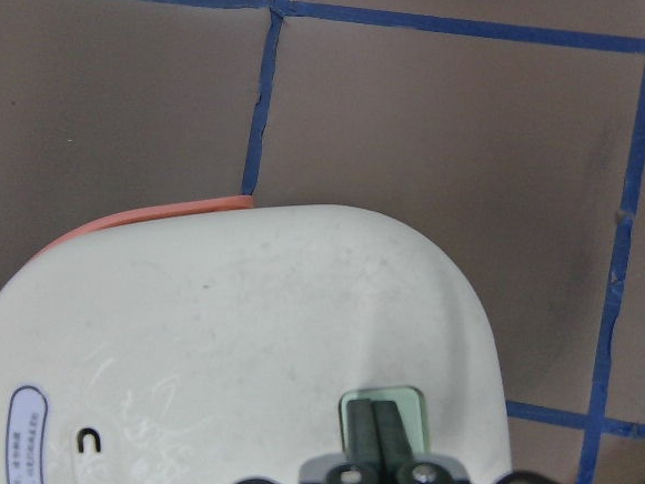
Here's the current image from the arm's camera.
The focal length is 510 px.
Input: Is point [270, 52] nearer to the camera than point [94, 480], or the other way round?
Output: Point [94, 480].
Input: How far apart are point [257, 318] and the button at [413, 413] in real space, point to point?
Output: ~5.5 cm.
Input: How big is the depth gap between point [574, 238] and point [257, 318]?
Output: ~16.2 cm.
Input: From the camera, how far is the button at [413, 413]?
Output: ~15.3 cm.
